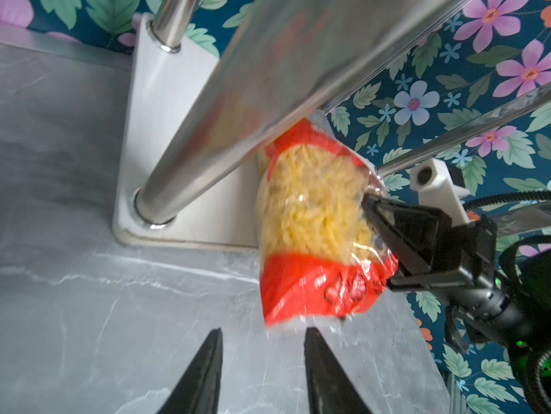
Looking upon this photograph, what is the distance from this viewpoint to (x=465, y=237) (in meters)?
0.209

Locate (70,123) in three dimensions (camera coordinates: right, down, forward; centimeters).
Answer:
(-17.7, -6.7, 19.2)

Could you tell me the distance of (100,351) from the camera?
15.7cm

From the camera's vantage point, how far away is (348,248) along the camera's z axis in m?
0.198

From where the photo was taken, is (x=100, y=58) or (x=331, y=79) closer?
(x=331, y=79)

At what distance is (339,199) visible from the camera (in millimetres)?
211

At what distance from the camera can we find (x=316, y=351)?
0.271ft

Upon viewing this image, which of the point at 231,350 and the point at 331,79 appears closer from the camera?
the point at 331,79

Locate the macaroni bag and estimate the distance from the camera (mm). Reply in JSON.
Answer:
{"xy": [306, 214], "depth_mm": 184}

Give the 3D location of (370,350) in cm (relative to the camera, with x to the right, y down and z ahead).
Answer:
(15.9, 22.4, 38.9)

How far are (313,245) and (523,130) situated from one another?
534 millimetres

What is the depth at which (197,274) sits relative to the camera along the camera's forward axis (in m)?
0.225

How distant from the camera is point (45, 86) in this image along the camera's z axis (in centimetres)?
18.9

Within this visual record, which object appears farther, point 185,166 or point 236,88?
point 185,166

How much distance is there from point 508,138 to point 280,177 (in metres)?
0.531

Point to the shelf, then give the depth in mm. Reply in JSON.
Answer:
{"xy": [153, 107], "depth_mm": 177}

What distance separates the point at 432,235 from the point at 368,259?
0.215ft

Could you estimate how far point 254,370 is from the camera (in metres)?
0.234

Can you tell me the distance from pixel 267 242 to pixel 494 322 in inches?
9.31
